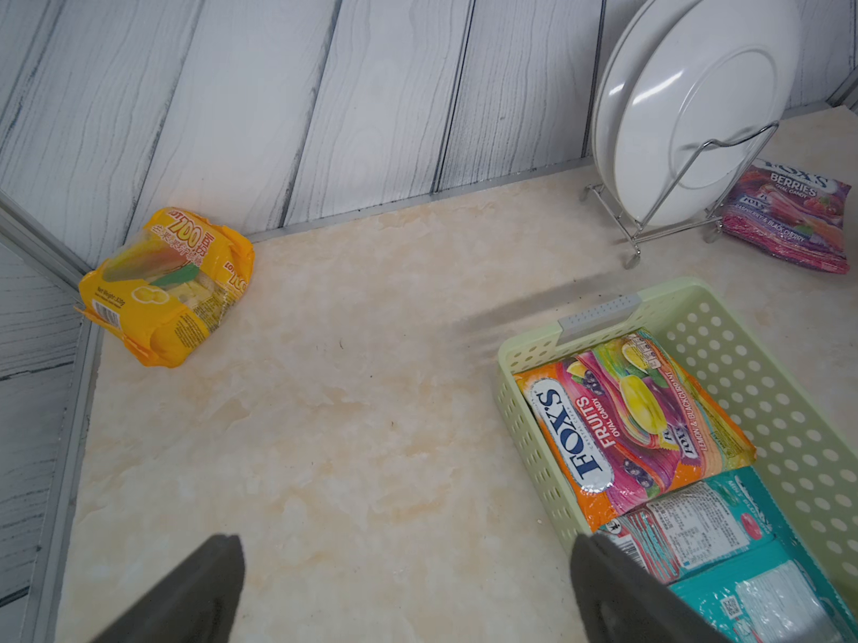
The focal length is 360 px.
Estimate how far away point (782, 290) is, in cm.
41.3
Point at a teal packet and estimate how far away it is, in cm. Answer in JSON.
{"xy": [703, 523], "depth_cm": 28.3}
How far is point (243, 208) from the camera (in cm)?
48.6
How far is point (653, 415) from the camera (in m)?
0.303
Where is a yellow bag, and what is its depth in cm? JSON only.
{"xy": [160, 293], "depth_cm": 38.9}
